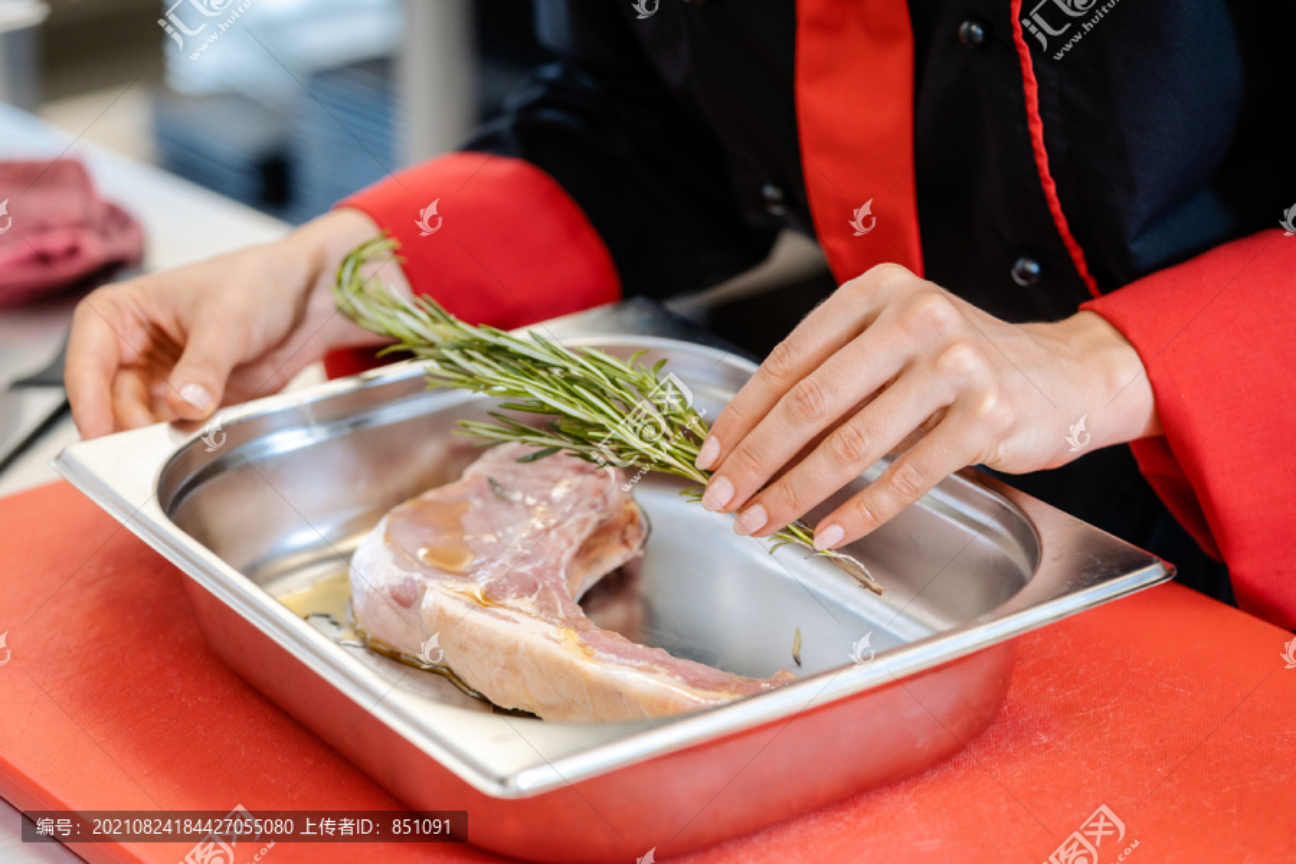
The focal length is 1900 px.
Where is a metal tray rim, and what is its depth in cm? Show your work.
Pixel: (641, 730)
Edges: (54, 462), (1168, 575)
Size in the image = √((1168 - 54)² + (575 - 462)²) = 1120 px
Real size ≈ 38.5 cm
Distance from the camera = focal length · real size / size in the image = 1900 · 38.5 / 1120 = 65.3 cm
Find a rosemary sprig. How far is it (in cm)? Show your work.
Pixel: (549, 388)
Edges: (337, 280), (877, 582)
Size in the image = √((877 - 337)² + (582 - 280)²) = 619 px
Real size ≈ 26.9 cm
Distance from the camera = focal length · real size / size in the image = 1900 · 26.9 / 619 = 82.6 cm
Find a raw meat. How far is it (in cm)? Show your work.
Pixel: (527, 592)
Edges: (385, 519), (756, 691)
Size in the image = √((756 - 385)² + (691 - 519)²) = 409 px
Real size ≈ 16.5 cm
Distance from the camera = focal length · real size / size in the image = 1900 · 16.5 / 409 = 76.7 cm
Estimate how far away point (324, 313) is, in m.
0.920
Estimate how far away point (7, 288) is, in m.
1.051
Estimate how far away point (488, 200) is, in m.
0.996
